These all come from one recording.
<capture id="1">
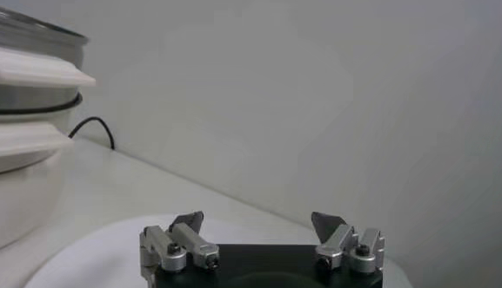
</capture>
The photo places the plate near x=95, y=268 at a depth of 27.6cm.
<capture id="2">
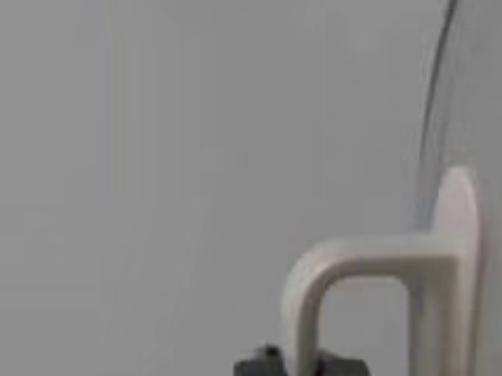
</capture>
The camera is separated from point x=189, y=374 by 61.1cm.
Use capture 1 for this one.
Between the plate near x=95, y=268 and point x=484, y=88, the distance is 56.5cm.
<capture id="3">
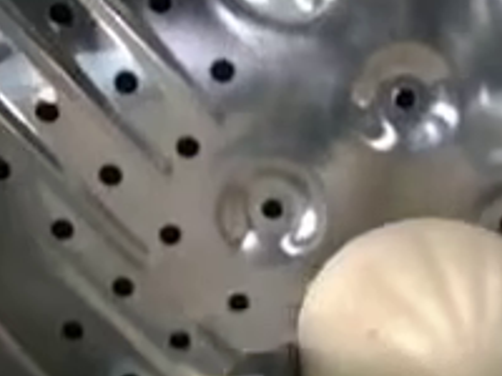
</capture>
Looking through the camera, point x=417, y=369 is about 20.8cm away.
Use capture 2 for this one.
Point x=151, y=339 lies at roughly 60.9cm from the camera.
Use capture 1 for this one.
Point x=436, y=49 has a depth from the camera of 43.6cm.
